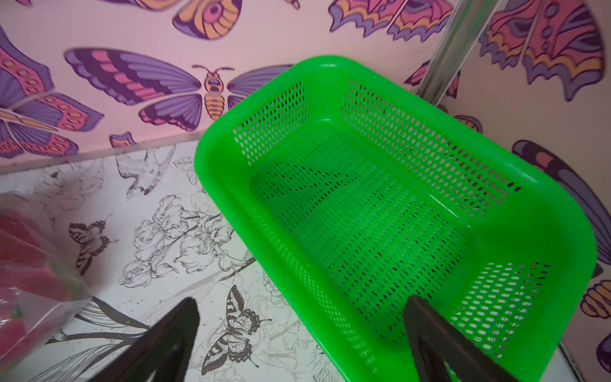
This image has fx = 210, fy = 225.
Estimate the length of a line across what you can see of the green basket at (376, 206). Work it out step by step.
Real size: about 27.2 cm
Edges: (318, 343), (454, 119)
Size in the image = sqrt((454 - 318)^2 + (343 - 119)^2) = 262 px
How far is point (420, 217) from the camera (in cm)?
30.6
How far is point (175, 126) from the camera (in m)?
0.418
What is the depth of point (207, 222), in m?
0.331
